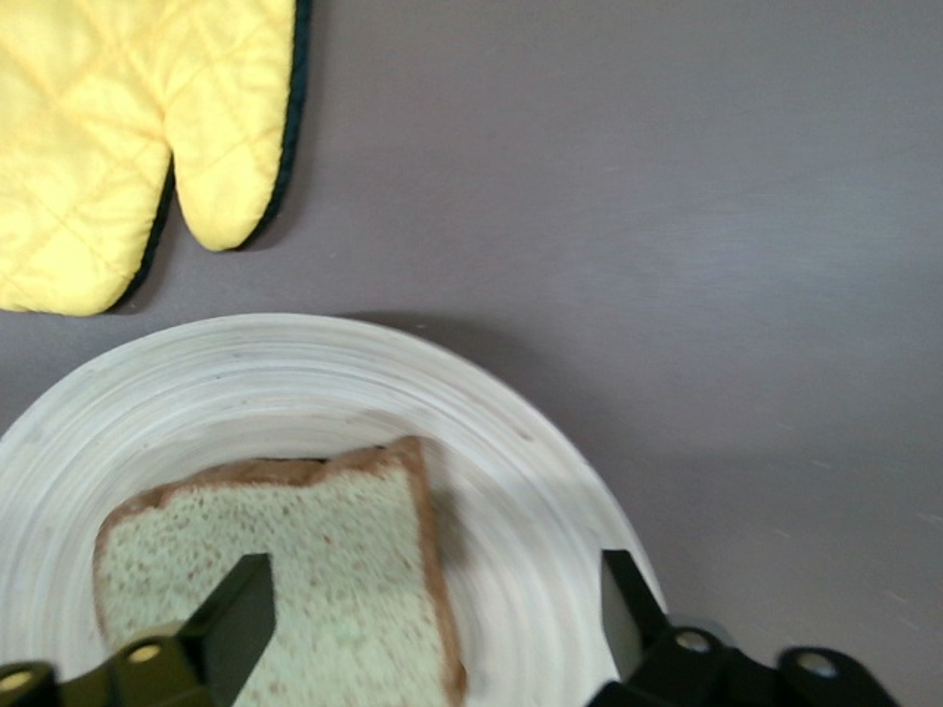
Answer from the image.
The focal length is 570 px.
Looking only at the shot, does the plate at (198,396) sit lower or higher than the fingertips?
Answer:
higher
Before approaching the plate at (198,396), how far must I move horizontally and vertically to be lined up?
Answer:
left by 10 cm, then up by 4 cm
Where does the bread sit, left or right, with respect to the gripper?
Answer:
left
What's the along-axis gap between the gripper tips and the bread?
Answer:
~5 cm
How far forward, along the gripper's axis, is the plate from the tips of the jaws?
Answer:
~6 cm
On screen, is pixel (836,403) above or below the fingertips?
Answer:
above
